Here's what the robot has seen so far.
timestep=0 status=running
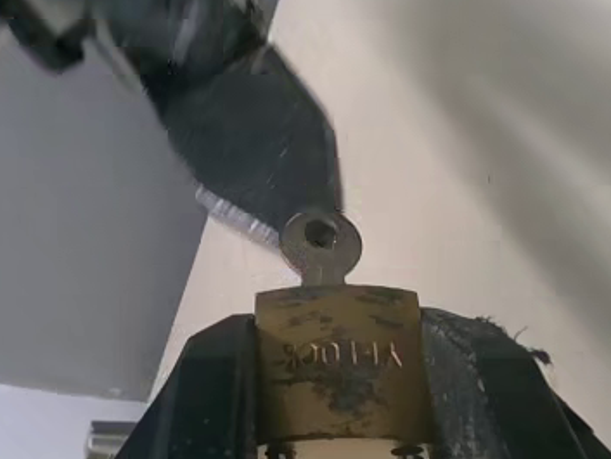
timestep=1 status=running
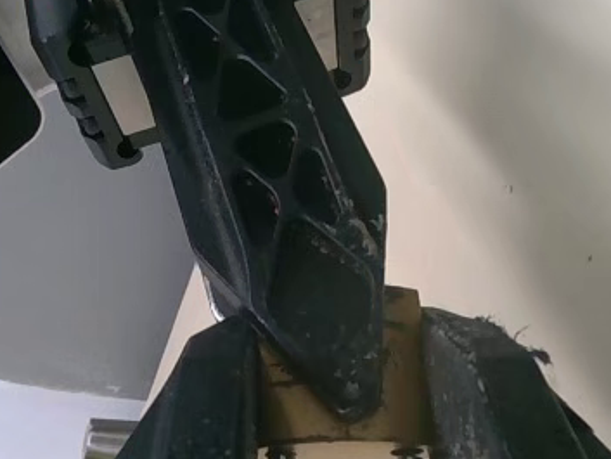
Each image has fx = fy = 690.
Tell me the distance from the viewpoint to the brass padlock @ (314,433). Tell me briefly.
The range from the camera to the brass padlock @ (314,433) is 3.3 inches.

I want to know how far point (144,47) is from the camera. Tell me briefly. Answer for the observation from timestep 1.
Point (144,47) lies at roughly 4.5 inches from the camera.

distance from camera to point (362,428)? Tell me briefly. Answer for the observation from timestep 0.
The camera sees point (362,428) at a depth of 3.4 inches.

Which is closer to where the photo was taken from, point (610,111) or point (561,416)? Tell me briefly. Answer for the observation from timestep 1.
In the depth comparison of point (610,111) and point (561,416), the closer one is point (561,416).

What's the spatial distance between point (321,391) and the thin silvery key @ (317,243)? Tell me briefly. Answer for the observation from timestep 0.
A string stretched from point (321,391) to the thin silvery key @ (317,243) would measure 1.3 inches.

